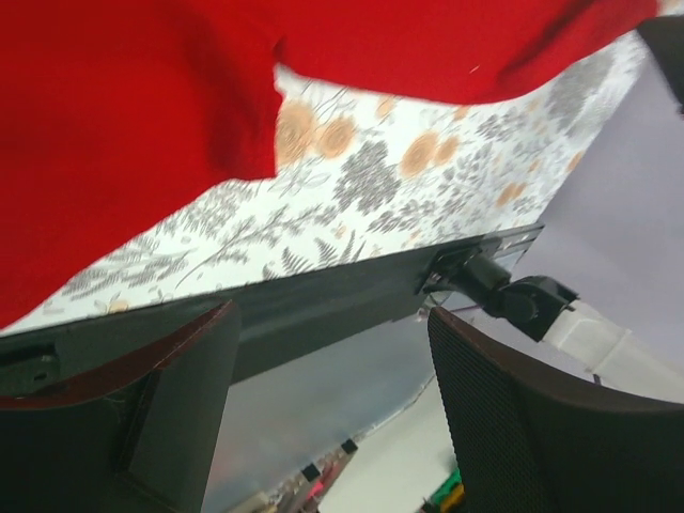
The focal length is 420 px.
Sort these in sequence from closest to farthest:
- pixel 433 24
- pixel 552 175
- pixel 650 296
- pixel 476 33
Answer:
pixel 433 24
pixel 476 33
pixel 552 175
pixel 650 296

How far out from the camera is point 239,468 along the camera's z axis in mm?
535

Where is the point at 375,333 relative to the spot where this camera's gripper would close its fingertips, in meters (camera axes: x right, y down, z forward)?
(0.057, 0.079, 0.405)

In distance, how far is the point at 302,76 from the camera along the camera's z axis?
21.7 centimetres

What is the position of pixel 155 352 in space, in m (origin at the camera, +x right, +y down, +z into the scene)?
(-0.041, 0.021, 0.096)

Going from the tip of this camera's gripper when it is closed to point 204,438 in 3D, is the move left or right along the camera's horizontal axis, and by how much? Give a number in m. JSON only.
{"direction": "left", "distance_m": 0.034}

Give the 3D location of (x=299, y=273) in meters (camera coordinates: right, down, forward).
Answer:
(-0.027, 0.010, 0.340)

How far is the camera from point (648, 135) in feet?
2.143

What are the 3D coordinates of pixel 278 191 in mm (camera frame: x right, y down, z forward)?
(-35, -43, 265)

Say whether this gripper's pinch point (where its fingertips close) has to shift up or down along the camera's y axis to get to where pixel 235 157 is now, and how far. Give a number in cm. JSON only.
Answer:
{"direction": "up", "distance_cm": 6.8}

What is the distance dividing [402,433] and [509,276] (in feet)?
7.945

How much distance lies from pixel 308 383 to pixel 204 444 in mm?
404

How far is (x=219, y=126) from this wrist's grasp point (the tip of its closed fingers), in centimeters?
11.0

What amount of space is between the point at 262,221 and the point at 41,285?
0.413ft

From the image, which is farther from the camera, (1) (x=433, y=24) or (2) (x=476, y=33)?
(2) (x=476, y=33)

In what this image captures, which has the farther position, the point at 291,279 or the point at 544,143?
the point at 544,143

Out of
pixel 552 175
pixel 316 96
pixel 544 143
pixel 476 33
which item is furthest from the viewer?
pixel 552 175

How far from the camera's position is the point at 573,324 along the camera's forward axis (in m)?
0.492

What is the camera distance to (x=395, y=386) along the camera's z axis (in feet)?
2.729

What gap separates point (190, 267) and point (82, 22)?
141 millimetres

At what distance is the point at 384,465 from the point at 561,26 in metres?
2.660

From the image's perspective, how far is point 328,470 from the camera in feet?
2.778

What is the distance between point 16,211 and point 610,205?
32.00 inches

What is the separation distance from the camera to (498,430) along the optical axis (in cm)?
8.3

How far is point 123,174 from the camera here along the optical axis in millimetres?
187

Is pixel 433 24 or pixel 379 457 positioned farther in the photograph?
pixel 379 457

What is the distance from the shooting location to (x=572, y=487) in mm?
61
